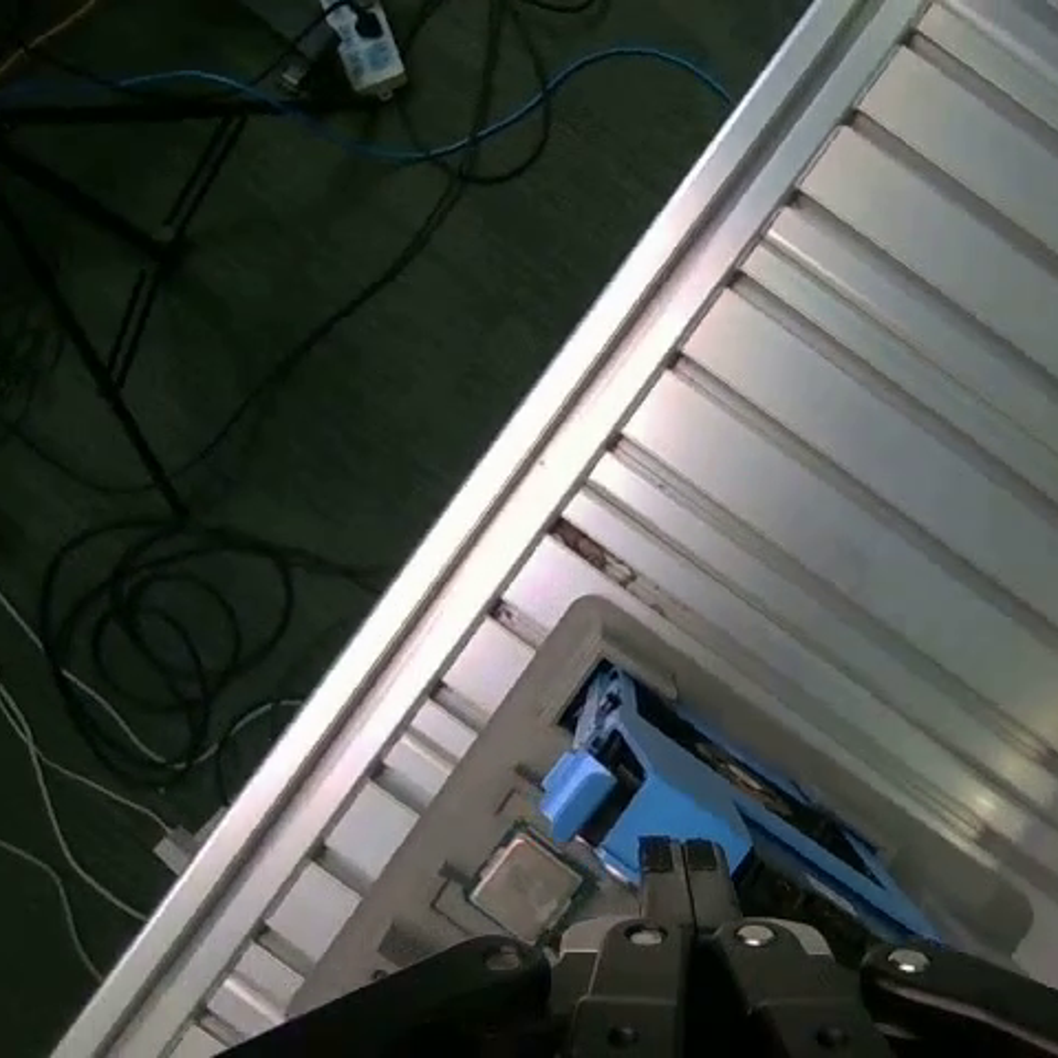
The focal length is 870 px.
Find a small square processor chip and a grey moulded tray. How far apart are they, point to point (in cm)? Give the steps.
Small square processor chip: pixel (516, 884), depth ≈ 32.2 cm
Grey moulded tray: pixel (497, 761), depth ≈ 33.5 cm
Gap in the image plane ≈ 4.4 cm
Depth gap = 33.5 - 32.2 = 1.3 cm
Straight-line distance = sqrt(gap in the image plane^2 + depth gap^2) = sqrt(4.4^2 + 1.3^2) = 4.6 cm
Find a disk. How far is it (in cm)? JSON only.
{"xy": [591, 790], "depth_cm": 17.8}
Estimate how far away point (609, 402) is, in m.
0.344
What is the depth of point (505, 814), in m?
0.325
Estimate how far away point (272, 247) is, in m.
1.182
